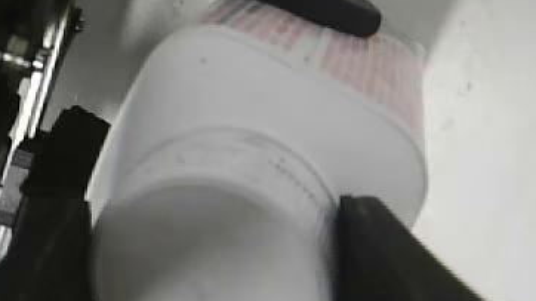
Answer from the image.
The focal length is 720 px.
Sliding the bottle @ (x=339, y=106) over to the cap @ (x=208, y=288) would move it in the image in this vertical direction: down.
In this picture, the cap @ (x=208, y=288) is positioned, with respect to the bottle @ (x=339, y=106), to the left.
